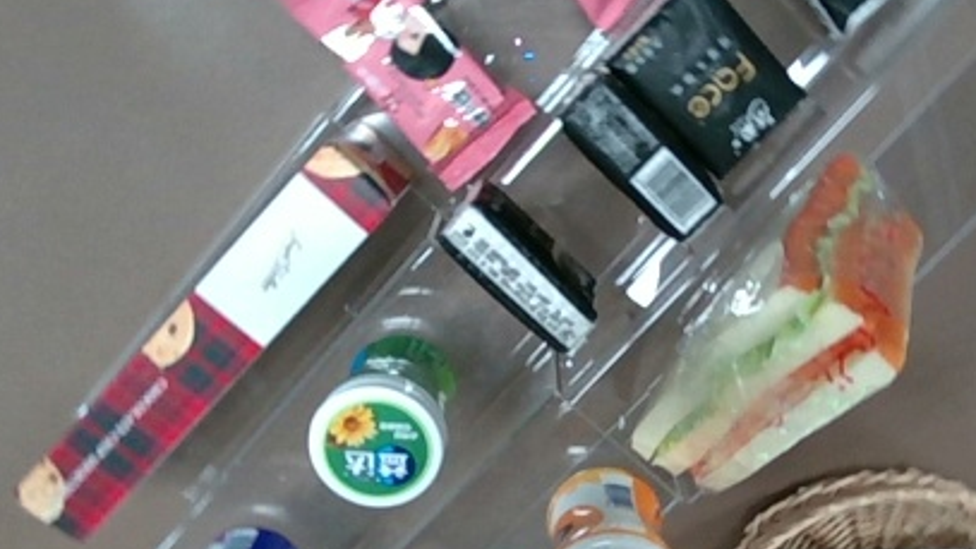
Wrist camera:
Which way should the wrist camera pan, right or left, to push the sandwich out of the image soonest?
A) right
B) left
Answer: B)
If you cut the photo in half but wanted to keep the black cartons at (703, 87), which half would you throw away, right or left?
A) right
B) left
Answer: B)
